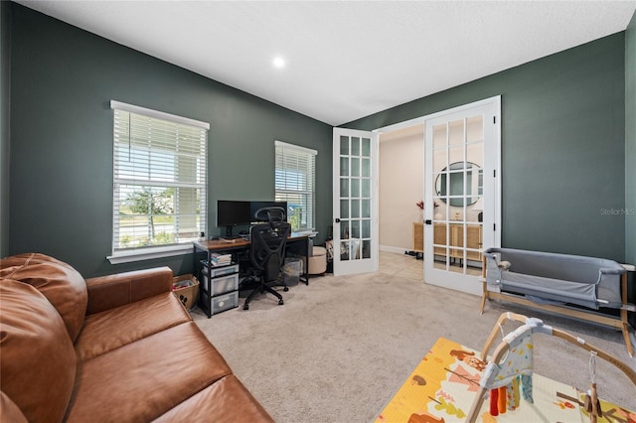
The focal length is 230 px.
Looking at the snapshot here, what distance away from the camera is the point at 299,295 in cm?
290

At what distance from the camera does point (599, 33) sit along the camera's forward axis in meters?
2.13

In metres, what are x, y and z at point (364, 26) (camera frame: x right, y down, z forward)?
(0.41, -1.65, 2.04)

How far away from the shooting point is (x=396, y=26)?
6.69 feet

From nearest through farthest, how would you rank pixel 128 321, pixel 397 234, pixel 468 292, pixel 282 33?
1. pixel 128 321
2. pixel 282 33
3. pixel 468 292
4. pixel 397 234

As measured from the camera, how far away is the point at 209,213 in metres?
2.88

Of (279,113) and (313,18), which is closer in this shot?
(313,18)

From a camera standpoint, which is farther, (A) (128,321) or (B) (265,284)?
(B) (265,284)

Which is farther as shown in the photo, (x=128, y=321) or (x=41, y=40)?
(x=41, y=40)

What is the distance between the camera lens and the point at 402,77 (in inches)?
113

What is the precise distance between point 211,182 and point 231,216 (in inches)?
19.8

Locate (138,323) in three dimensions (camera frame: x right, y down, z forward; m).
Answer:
(-1.06, 0.66, 1.35)

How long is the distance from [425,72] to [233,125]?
99.5 inches

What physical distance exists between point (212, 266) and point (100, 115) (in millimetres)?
1780

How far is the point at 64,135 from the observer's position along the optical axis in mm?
2023

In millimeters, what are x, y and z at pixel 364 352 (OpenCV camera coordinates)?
(359, 1092, 1778)

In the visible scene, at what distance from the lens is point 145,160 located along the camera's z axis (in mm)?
2432

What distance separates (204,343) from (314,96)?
3263 mm

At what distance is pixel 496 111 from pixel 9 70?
15.5 ft

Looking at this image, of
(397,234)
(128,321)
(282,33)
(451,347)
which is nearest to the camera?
(128,321)

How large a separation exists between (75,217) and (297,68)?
269cm

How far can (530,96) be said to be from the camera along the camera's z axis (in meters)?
2.57

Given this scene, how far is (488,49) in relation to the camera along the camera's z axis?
2.35 m
